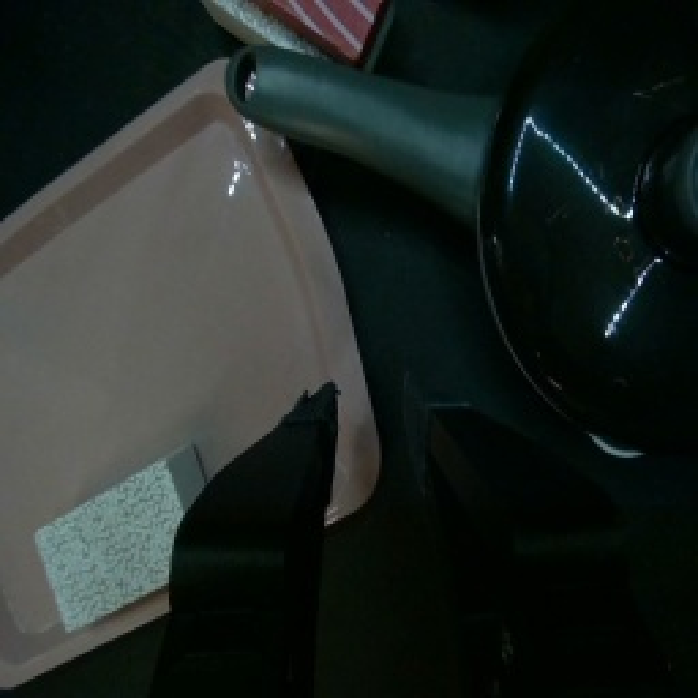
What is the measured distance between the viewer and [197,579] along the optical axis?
0.230ft

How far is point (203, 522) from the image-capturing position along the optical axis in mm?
73

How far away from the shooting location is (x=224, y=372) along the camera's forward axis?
0.667 feet

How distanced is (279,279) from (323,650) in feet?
0.41

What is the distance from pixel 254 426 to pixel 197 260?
0.220 ft

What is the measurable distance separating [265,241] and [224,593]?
0.15m

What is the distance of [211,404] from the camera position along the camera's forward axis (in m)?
0.20

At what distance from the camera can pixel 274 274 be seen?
19.7 cm

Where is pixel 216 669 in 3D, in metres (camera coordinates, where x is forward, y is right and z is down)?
(0.064, -0.020, 0.036)

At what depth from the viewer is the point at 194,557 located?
2.77 inches

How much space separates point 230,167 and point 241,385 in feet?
0.26

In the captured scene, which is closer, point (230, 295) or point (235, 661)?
point (235, 661)

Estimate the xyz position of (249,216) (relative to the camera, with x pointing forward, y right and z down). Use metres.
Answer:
(0.200, -0.046, -0.047)

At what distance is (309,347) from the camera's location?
192 millimetres

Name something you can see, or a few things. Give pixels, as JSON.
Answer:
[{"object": "black pan", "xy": [560, 194]}]

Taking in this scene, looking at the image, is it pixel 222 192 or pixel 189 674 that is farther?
pixel 222 192

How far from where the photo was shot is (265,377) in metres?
0.20
